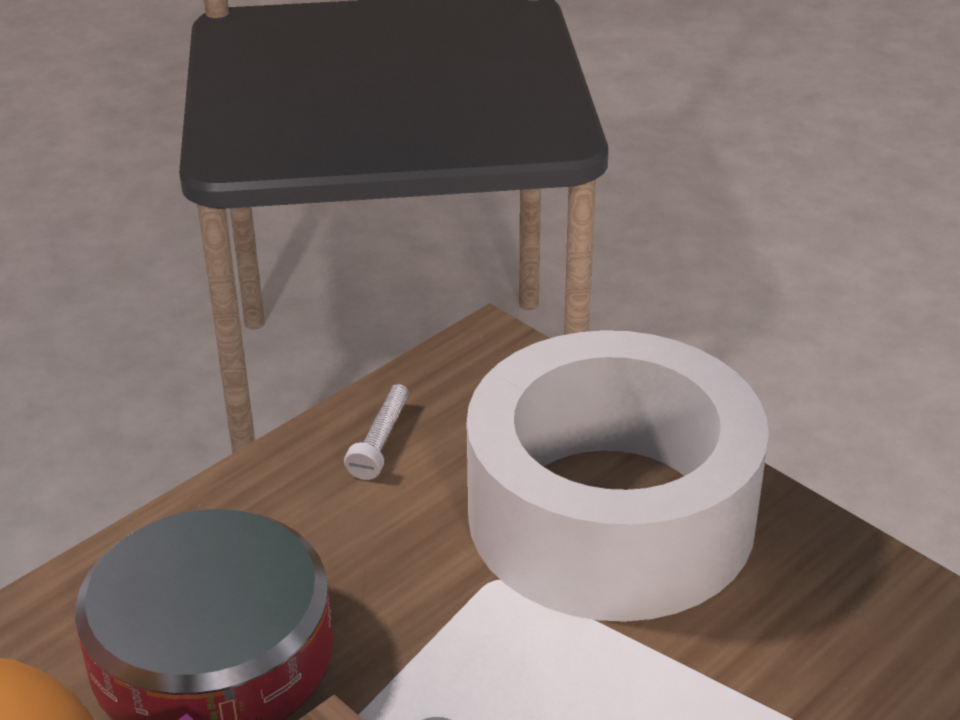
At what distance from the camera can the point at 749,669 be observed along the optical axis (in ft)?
1.773

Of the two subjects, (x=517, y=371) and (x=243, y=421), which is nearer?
(x=517, y=371)

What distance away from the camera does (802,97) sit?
8.640ft

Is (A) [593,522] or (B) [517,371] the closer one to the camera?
(A) [593,522]

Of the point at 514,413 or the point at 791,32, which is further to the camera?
the point at 791,32

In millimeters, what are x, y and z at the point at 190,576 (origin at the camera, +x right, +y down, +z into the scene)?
(-99, 74, 529)

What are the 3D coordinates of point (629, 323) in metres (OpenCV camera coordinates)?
(0.205, -0.050, 2.127)

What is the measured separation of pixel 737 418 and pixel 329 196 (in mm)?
1034

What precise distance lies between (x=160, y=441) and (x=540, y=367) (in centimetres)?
141.0

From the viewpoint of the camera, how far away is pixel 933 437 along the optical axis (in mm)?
1933

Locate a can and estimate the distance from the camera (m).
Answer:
(206, 620), 0.513 m

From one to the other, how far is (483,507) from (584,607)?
5.1cm

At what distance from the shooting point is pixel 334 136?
5.302 feet

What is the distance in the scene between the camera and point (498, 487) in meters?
0.548

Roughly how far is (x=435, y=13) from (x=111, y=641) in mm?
1433

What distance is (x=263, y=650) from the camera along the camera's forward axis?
503mm

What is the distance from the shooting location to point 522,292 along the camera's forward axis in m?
2.140

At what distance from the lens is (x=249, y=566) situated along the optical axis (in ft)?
1.748
